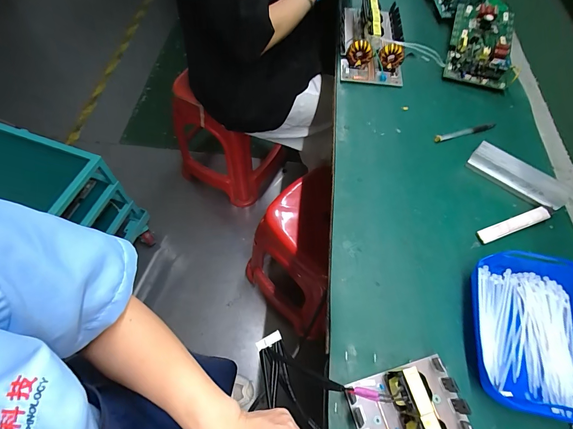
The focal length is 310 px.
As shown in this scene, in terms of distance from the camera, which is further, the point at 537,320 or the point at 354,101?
the point at 354,101

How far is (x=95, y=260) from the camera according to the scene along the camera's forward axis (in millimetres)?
250

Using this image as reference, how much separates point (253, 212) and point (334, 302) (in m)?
1.012

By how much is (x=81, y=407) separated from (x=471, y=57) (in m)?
0.819

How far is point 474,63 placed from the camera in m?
0.630

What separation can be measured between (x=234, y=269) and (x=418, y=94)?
33.81 inches

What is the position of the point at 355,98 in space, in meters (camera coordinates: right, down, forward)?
(0.142, -0.237, 0.642)

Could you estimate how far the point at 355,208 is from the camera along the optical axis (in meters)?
0.515

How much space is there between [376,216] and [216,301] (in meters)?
0.822

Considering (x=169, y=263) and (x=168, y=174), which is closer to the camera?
(x=169, y=263)

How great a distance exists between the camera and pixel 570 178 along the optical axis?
54.4 cm

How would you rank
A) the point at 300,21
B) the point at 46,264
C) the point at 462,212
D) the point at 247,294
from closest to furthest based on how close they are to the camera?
the point at 46,264 → the point at 462,212 → the point at 300,21 → the point at 247,294

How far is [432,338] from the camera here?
420mm

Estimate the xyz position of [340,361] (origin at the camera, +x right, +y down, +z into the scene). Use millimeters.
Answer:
(69, 186, 398)

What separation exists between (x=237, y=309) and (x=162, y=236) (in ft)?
1.421

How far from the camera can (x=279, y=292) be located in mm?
1039

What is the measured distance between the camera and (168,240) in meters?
1.269

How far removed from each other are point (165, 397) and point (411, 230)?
0.401 metres

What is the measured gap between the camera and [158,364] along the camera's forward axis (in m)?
0.308

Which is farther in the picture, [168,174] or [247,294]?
[168,174]

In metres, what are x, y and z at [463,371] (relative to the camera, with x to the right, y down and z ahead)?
(0.224, 0.199, 0.398)

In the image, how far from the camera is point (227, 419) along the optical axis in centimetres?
30.2

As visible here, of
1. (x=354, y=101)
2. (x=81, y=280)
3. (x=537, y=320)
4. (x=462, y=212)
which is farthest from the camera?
(x=354, y=101)
